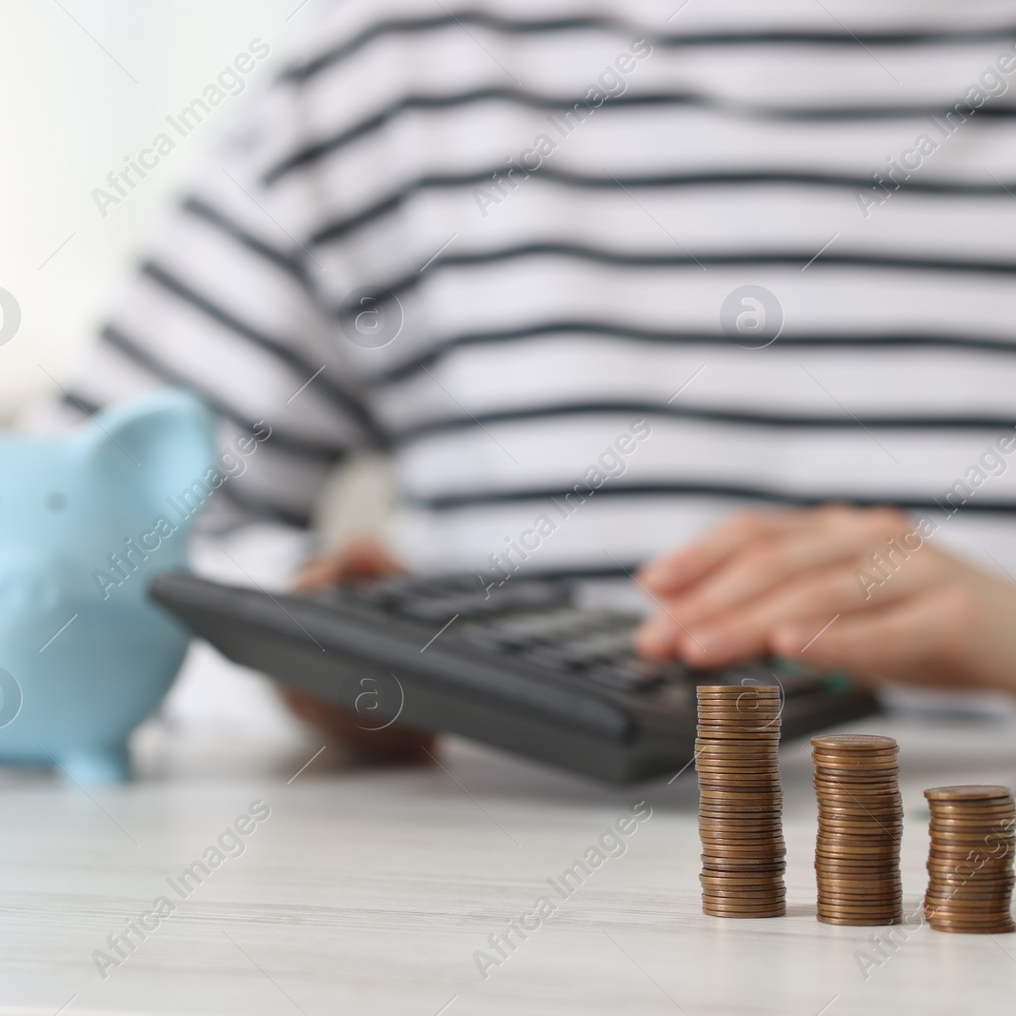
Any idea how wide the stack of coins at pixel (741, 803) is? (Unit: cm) About 1.6 cm
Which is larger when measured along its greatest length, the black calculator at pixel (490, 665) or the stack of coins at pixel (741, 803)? The black calculator
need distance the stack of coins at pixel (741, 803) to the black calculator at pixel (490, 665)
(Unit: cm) About 10.5 cm
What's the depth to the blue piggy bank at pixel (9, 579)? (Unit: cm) About 53.4 cm
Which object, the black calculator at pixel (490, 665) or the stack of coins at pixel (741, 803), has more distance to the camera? The black calculator
